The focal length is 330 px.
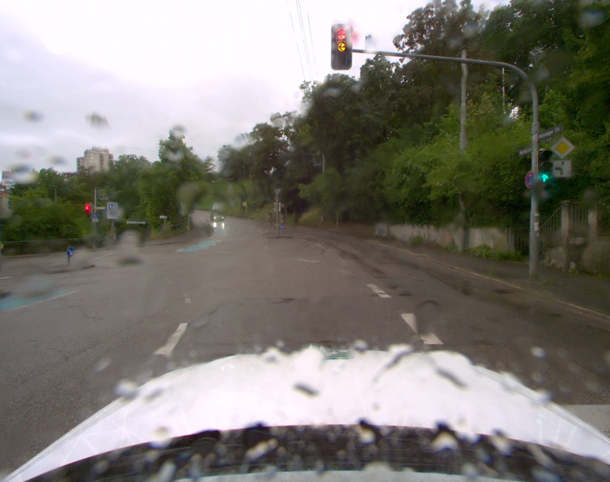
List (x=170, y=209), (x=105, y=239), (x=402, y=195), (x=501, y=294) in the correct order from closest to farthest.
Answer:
(x=501, y=294) → (x=402, y=195) → (x=105, y=239) → (x=170, y=209)

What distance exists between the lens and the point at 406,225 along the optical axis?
898 inches

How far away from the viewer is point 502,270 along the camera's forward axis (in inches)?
372

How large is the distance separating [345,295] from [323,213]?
35.4 meters

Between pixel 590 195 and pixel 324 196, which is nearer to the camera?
pixel 590 195

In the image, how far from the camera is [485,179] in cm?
1128

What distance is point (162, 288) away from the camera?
867 cm

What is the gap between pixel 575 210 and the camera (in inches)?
347

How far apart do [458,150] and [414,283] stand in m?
8.05

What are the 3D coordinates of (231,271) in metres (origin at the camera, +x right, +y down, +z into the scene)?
(-2.41, 0.99, 11.07)

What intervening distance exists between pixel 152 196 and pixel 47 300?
3158 cm

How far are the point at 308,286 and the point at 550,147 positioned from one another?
27.3ft

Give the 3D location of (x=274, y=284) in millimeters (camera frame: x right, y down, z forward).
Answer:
(-789, 1097, 8642)

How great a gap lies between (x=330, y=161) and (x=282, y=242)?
14.2m

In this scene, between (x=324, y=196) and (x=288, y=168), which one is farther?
(x=288, y=168)

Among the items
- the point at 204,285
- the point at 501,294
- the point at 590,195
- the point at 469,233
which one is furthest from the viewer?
the point at 469,233

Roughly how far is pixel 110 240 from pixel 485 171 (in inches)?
1214

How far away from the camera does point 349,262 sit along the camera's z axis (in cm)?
1283

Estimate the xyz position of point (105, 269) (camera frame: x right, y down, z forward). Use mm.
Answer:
(-7817, 1064, 13346)

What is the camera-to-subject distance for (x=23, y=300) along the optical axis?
26.5 feet

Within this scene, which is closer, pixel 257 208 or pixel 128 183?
pixel 257 208

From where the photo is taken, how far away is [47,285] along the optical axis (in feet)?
33.8

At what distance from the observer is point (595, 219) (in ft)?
26.4
